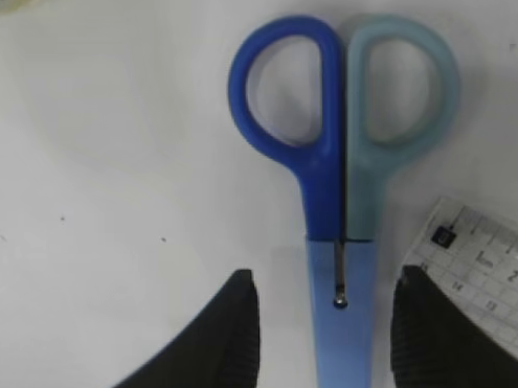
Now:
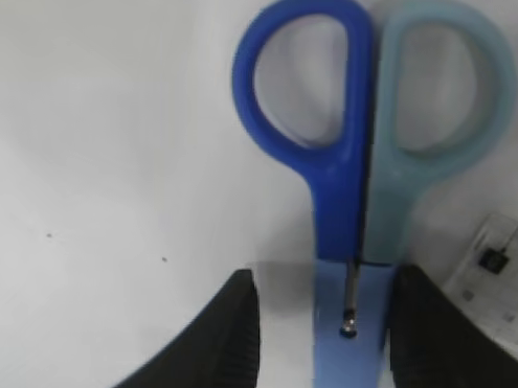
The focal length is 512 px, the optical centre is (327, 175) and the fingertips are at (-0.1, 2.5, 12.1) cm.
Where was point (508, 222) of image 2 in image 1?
[454, 203]
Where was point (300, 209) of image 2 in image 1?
[288, 198]
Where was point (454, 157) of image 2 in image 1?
[414, 146]
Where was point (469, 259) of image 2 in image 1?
[423, 236]
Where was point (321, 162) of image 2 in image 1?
[306, 157]
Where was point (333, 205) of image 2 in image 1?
[318, 193]
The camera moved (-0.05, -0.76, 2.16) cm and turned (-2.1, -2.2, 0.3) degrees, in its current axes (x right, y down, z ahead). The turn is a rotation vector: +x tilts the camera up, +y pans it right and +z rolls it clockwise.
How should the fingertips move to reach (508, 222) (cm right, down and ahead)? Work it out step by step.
In image 1: (454, 203)
Lens distortion: small
Corrected for the turn = (454, 203) rotated by (2.1, 2.2, -0.3) degrees = (475, 184)
Shift in y = 184 - 222 = -38 px
Pixels from centre = 184 - 175 = 9 px
Depth = (focal length · move down - pixels from centre · move ahead) / shift = (512 · (-0.76) - 9 · 2.16) / (-38) = (-389.12 - 19.44) / (-38) = -408.56 / (-38) = 10.8 cm
Right of the camera = (x - centre x) · depth / focal length = (508 - 327) · 10.8 / 512 = 3.8 cm
Down from the camera = (y - centre y) · depth / focal length = (222 - 175) · 10.8 / 512 = 1.0 cm
Offset = (right, down, depth) - fingertips = (3.8, 1.0, 10.8) - (-0.1, 2.5, 12.1) = (3.9, -1.5, -1.3) cm
Between the fingers? no
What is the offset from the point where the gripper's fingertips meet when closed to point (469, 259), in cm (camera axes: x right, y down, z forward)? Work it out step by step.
In image 1: (423, 236)
Lens distortion: small
Corrected for the turn = (423, 236) rotated by (2.1, 2.2, -0.3) degrees = (443, 217)
Shift in y = 217 - 259 = -42 px
Pixels from centre = 217 - 175 = 42 px
Depth = (focal length · move down - pixels from centre · move ahead) / shift = (512 · (-0.76) - 42 · 2.16) / (-42) = (-389.12 - 90.72) / (-42) = -479.84 / (-42) = 11.4 cm
Right of the camera = (x - centre x) · depth / focal length = (469 - 327) · 11.4 / 512 = 3.2 cm
Down from the camera = (y - centre y) · depth / focal length = (259 - 175) · 11.4 / 512 = 1.9 cm
Offset = (right, down, depth) - fingertips = (3.2, 1.9, 11.4) - (-0.1, 2.5, 12.1) = (3.3, -0.6, -0.7) cm
Between the fingers? maybe
